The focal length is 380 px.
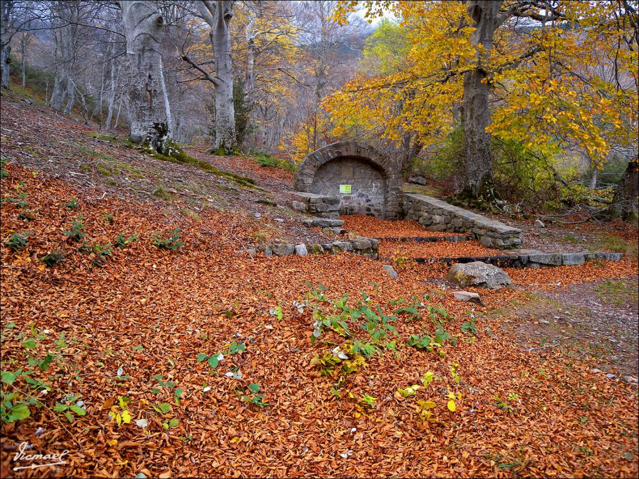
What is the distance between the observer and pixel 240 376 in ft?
8.51

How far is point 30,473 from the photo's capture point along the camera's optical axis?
1575 millimetres

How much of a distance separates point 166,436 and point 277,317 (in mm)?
1417

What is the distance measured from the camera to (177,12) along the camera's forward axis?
17.3 meters

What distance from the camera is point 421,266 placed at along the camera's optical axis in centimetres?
682

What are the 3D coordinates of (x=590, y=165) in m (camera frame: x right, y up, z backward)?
(11.37, 3.10, -15.75)

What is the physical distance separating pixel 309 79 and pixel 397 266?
26.7 m

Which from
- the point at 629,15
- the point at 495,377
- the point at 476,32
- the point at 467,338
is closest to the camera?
the point at 495,377

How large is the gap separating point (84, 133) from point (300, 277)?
236 inches

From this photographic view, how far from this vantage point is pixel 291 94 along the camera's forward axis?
27156mm

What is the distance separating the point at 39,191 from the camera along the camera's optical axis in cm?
429

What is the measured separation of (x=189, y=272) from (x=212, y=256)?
1.91ft

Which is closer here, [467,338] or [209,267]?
[467,338]

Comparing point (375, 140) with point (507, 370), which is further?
point (375, 140)

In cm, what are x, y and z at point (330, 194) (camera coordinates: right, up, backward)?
(34, 139, -1153)

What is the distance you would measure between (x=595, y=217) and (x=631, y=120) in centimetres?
294

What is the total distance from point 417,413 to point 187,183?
560cm

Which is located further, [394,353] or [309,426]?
[394,353]

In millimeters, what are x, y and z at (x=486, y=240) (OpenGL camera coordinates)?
(3832, -21, -8625)

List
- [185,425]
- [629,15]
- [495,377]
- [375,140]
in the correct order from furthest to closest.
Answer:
1. [375,140]
2. [629,15]
3. [495,377]
4. [185,425]

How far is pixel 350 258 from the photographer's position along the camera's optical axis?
19.6 ft

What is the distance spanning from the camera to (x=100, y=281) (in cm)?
345

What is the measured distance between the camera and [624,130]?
28.6 feet
